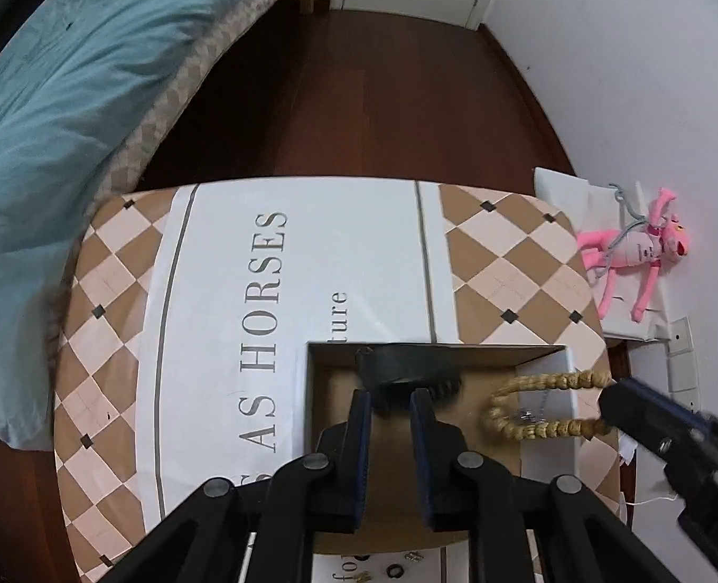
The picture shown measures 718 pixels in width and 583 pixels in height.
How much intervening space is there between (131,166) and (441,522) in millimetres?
482

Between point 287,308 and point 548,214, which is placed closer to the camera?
point 287,308

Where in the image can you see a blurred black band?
(410,374)

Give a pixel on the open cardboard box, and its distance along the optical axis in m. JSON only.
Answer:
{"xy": [547, 358], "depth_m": 0.206}

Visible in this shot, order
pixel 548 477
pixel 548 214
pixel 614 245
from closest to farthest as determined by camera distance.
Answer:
pixel 548 477, pixel 548 214, pixel 614 245

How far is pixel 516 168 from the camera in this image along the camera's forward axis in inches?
38.68

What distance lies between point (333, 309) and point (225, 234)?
0.398 feet

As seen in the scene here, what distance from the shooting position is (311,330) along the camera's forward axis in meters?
0.247

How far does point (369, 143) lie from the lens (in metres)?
0.938

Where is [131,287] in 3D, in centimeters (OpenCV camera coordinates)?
(-21.0, -0.8, 24.5)

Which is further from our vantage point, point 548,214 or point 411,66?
point 411,66

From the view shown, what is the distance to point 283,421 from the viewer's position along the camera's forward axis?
0.219 metres

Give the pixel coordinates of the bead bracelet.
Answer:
[535, 404]

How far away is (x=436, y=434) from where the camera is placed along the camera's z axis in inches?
3.50

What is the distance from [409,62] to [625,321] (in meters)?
1.331

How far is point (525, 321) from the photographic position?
0.876ft

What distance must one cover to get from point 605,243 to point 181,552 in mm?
848

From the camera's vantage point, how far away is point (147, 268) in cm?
25.3

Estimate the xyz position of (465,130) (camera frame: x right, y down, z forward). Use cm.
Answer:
(37.1, -59.0, 102.3)

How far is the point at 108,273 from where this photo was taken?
0.247m
